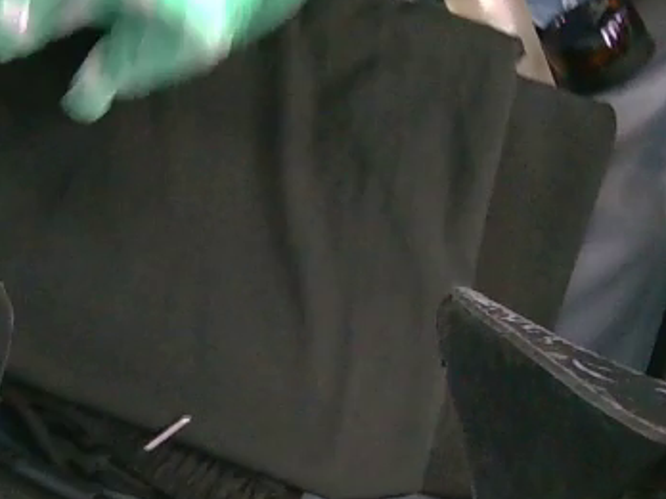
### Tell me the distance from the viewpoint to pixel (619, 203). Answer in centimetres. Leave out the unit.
36.7

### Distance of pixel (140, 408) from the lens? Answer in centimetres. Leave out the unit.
29.5

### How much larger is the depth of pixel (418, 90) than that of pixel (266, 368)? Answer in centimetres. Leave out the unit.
4.9

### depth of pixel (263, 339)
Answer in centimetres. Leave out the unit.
32.1

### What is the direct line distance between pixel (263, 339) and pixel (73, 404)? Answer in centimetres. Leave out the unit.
8.3

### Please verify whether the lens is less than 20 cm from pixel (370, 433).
Nope

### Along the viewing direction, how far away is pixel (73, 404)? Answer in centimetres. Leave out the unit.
29.1

